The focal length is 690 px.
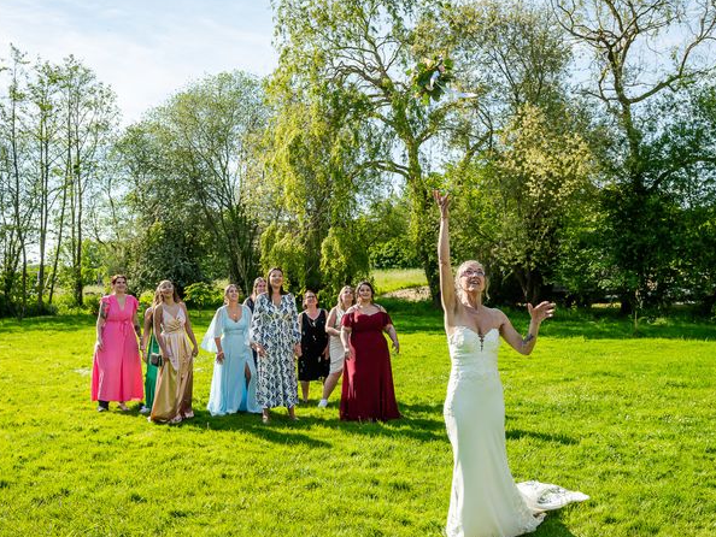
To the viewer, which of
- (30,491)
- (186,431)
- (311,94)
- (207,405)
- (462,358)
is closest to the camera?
(462,358)

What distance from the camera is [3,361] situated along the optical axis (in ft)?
59.4

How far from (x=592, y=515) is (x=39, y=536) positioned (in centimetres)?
492

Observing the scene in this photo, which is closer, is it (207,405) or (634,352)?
(207,405)

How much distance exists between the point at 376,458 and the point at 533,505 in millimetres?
2354

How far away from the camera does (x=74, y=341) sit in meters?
22.8

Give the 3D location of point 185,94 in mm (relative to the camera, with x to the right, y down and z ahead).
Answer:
(-9728, -9797, 39151)

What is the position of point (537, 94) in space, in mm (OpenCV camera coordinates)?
(6780, -6595, 26166)

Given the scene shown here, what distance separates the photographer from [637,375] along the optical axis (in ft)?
45.8

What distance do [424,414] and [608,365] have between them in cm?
638

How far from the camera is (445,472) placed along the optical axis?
7659 mm

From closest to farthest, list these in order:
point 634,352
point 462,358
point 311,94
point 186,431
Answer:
point 462,358, point 186,431, point 634,352, point 311,94

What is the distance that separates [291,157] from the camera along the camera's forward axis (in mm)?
24923

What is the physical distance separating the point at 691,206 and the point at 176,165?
26.9 meters

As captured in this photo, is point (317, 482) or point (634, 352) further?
point (634, 352)

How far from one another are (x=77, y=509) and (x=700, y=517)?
19.2 ft

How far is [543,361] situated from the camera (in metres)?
16.1

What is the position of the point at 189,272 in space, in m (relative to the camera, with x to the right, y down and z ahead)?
(-9.26, 0.23, 38.23)

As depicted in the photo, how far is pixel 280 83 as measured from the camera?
86.7 feet

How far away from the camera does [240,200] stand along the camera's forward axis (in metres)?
38.4

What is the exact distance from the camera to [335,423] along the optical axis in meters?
10.4

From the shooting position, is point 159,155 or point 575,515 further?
point 159,155

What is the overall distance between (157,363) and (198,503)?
4505 millimetres
